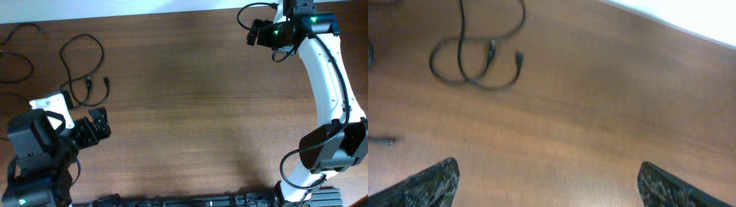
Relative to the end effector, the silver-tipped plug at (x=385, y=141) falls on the left.
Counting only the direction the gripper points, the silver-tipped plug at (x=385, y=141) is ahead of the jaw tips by 19.6 centimeters.
